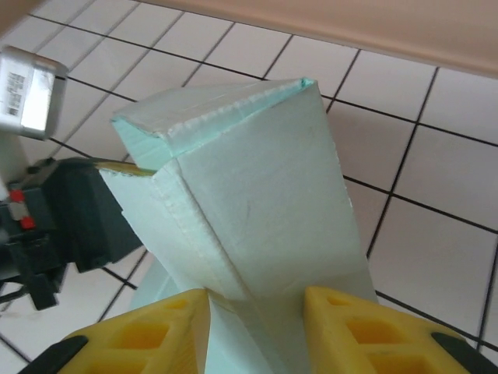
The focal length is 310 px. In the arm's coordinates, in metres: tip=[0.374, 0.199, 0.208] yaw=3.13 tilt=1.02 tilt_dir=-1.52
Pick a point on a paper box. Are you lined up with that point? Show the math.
Paper box: pixel (257, 202)
Going straight down, the gripper lands at: (255, 303)
Gap right in the picture ≈ 0.004 m
Gap up in the picture ≈ 0.019 m
Picture right, in the arm's axes = (cos(yaw), sin(yaw)) = (cos(3.13), sin(3.13)) = (-1.000, 0.012)
Picture up, in the arm's axes = (-sin(yaw), cos(yaw)) = (-0.012, -1.000)
Move = gap right × picture right + gap up × picture up = 0.004 × (-1.000, 0.012) + 0.019 × (-0.012, -1.000) = (-0.004, -0.019) m
Target = tip + move = (0.374, 0.199) + (-0.004, -0.019) = (0.370, 0.180) m
Distance to move = √((-0.004)² + (-0.019)²) = 0.019 m
Lined up (within 0.02 m)? 0.019 < 0.02, so yes
